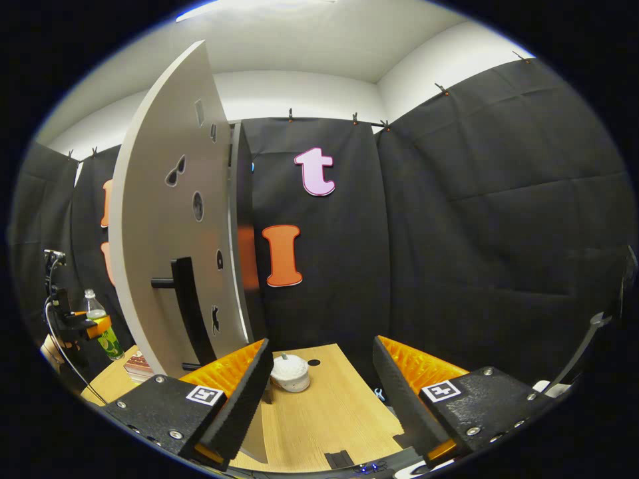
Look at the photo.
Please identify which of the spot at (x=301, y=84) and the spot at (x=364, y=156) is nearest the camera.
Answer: spot at (x=364, y=156)
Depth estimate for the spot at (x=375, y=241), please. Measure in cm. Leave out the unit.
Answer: 111.8
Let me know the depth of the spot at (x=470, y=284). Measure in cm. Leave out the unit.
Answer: 67.3
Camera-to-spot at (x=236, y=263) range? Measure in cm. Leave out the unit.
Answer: 48.0
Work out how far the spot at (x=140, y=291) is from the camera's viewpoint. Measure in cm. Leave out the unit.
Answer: 11.4
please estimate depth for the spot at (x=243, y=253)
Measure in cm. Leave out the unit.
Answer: 55.3
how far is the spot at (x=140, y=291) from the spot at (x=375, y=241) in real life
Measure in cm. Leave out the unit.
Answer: 109.5
